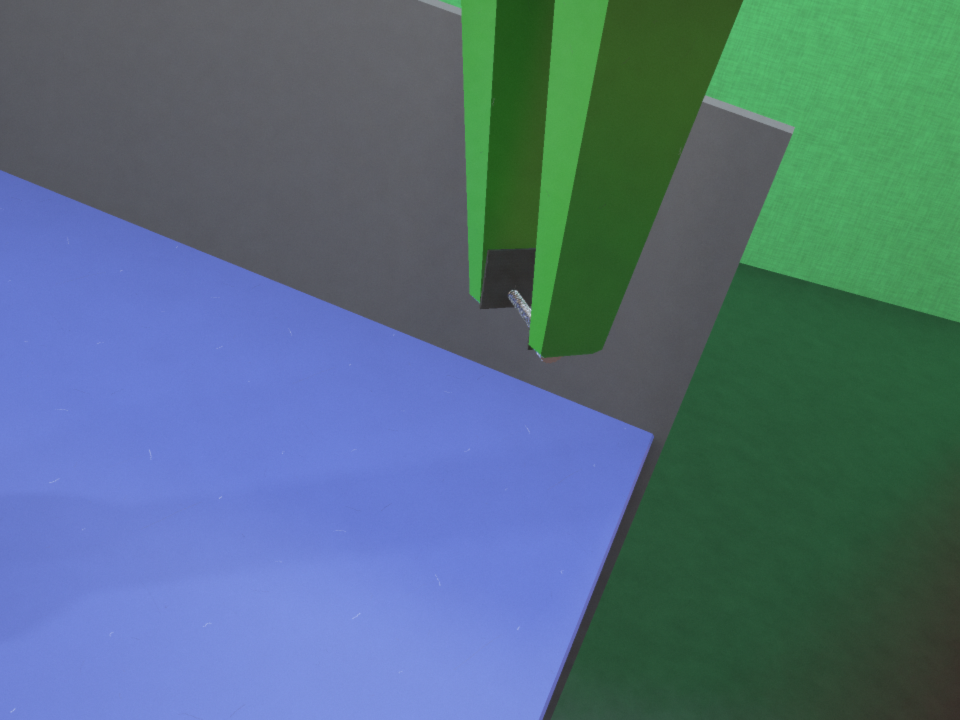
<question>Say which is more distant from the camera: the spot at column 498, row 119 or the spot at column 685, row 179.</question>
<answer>The spot at column 685, row 179</answer>
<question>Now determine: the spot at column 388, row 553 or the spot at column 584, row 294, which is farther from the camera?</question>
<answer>The spot at column 388, row 553</answer>
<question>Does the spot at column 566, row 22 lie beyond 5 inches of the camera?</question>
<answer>Yes</answer>
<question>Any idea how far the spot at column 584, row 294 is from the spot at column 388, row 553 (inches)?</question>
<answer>20.9 inches</answer>
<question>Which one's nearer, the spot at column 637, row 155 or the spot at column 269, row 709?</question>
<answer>The spot at column 637, row 155</answer>
